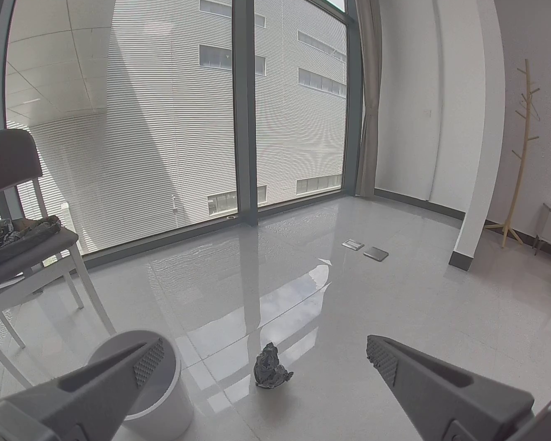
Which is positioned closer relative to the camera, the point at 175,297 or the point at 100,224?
the point at 175,297

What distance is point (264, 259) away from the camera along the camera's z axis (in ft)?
3.833

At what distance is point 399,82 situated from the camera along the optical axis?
1.990m

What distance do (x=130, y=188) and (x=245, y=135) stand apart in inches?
32.39

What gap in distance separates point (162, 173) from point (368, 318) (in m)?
1.366

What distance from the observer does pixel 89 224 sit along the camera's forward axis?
98.9 centimetres

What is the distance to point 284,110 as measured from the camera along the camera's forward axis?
5.575 feet

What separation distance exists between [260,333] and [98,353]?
1.701 ft

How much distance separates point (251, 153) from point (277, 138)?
398mm

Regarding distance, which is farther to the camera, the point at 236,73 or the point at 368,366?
the point at 236,73

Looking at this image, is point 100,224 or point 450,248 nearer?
point 100,224

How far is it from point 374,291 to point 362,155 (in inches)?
73.62

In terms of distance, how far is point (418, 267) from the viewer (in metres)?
1.104

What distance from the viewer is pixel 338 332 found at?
0.708 metres

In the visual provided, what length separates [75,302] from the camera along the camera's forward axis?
2.332 ft

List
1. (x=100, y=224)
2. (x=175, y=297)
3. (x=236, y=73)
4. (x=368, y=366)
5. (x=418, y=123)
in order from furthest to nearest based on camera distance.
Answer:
(x=418, y=123) → (x=236, y=73) → (x=100, y=224) → (x=175, y=297) → (x=368, y=366)

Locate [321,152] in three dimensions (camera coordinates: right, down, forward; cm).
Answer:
(48.4, -70.7, 216.8)

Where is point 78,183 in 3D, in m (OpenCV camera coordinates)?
(-1.085, -0.221, 0.902)

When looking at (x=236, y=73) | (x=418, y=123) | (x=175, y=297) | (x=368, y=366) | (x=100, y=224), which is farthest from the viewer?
(x=418, y=123)

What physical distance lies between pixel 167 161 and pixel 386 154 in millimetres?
2330

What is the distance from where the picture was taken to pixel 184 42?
3.500 feet

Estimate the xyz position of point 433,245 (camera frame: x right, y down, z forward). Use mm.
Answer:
(1170, 166, 1369)

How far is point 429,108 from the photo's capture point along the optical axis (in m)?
1.878
